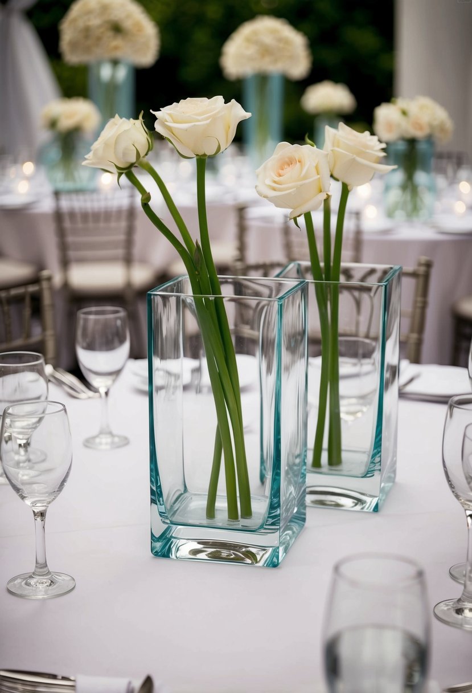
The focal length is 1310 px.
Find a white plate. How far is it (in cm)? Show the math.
Position in the image: (436, 379)
Opposite edges: (401, 378), (468, 382)
Apparent span = √((468 − 401)² + (382 − 378)²) = 67 px
True span ≈ 11.2 cm
Depth = focal length × true span ÷ apparent span = 1310 × 11.2 ÷ 67 = 219.0 cm
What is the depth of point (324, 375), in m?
1.742
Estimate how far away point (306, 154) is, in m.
1.552
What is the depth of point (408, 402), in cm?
211.4
